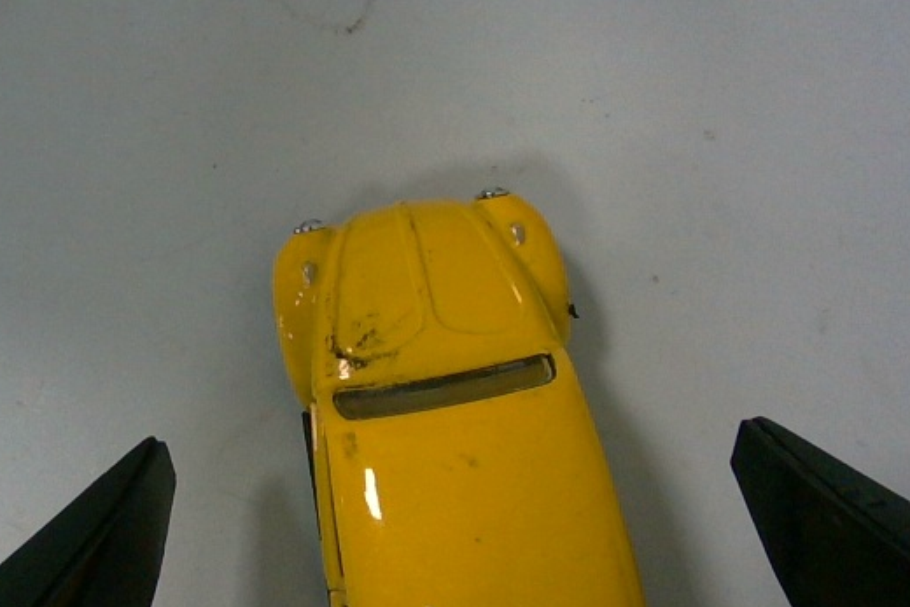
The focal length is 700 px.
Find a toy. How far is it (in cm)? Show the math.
Position in the image: (462, 452)
Endpoints: (314, 488), (598, 440)
Size in pixels = √((598 - 314)² + (488 - 440)²) = 288 px
True size ≈ 4.0 cm
Depth = focal length · true size / size in pixels = 700 · 4.0 / 288 = 9.7 cm
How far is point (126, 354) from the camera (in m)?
0.129
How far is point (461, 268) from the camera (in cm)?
10.7
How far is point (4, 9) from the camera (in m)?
0.153
